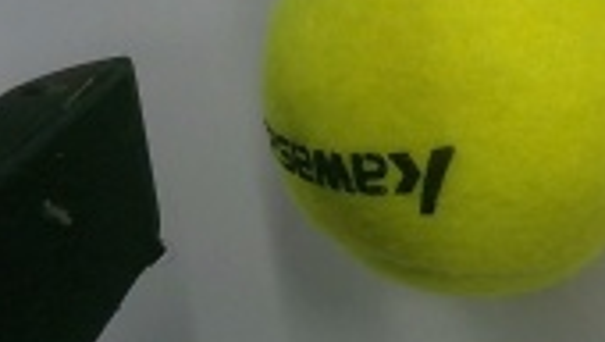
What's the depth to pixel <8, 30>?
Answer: 19.0 cm
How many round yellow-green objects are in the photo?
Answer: There is one round yellow-green object.
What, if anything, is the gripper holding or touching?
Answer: Nothing
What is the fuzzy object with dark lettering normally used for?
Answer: Playing tennis
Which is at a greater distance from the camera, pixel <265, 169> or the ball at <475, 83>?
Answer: Pixel <265, 169>
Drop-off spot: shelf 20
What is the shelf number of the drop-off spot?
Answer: 20
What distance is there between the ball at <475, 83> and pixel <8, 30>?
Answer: 13.0 cm
